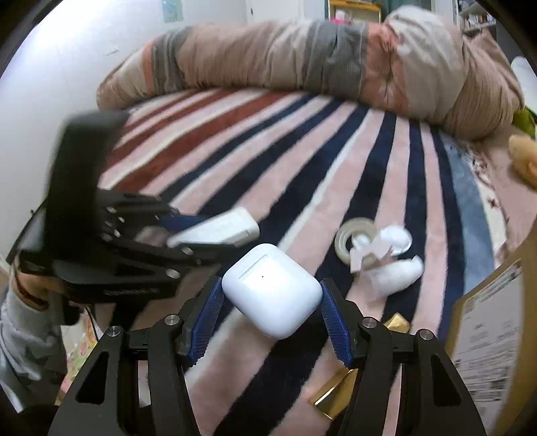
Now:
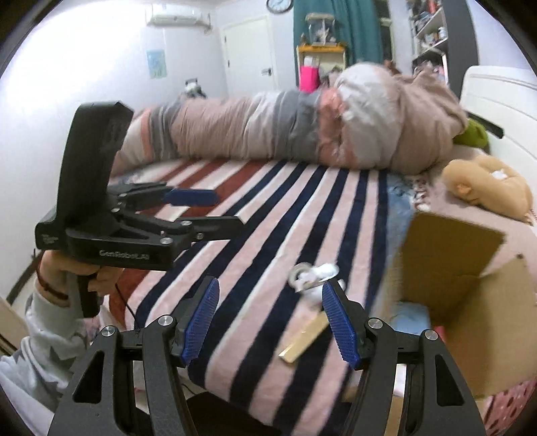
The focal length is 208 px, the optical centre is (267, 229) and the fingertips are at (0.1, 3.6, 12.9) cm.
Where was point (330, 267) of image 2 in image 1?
[401, 232]
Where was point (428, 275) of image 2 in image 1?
out of view
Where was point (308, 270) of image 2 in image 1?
[368, 232]
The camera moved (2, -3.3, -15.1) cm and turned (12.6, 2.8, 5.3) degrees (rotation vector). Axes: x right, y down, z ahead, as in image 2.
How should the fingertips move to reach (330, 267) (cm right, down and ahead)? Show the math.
In image 1: (401, 232)
Lens distortion: too large to triangulate
Depth by eye: about 32.2 cm
Right of the camera: about 10.1 cm
Down from the camera: about 6.2 cm
From the fingertips = (right, down, depth) - fingertips = (10.1, 6.2, 32.2) - (0.1, 3.6, 12.9) = (10.0, 2.6, 19.3) cm
Between the fingers? no
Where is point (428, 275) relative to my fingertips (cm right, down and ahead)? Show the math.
In image 1: out of view, so can't triangulate
Depth by eye: about 19.0 cm
Right of the camera: about 19.3 cm
Down from the camera: about 5.6 cm
From the fingertips = (right, down, depth) - fingertips = (19.3, 5.6, 19.0) - (0.1, 3.6, 12.9) = (19.2, 2.0, 6.1) cm
Between the fingers? no
